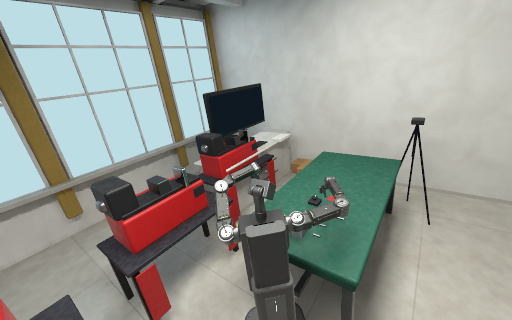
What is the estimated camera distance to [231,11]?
434.8 centimetres

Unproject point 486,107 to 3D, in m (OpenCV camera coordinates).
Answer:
(2.822, -0.643, 2.725)

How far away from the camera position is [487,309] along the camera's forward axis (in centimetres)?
175.8

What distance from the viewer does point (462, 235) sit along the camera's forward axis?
2474 millimetres

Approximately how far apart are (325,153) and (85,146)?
11.604 ft

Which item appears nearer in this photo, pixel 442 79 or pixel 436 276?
pixel 436 276

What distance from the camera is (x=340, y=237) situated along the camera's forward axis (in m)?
1.64

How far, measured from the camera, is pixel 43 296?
93.93 inches

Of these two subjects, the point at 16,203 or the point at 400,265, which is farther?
the point at 16,203

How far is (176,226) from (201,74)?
3.67 m

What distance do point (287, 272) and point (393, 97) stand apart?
3171 mm

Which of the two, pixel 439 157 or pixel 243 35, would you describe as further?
pixel 243 35

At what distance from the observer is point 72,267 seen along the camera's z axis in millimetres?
2738

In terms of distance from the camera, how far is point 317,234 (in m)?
1.67

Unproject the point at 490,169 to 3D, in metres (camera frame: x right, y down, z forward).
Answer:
(3.063, 0.124, 2.908)

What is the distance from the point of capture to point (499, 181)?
2.90 m

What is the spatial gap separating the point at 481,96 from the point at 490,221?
1.50m

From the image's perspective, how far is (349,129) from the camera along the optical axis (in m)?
3.81

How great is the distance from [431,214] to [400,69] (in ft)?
6.51

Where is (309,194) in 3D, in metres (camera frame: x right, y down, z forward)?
(0.538, 0.347, 2.238)

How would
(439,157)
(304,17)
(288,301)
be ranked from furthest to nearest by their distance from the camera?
(304,17)
(439,157)
(288,301)

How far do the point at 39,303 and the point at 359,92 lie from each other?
479.5cm

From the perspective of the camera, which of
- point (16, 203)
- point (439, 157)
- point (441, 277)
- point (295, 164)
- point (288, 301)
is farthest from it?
point (295, 164)
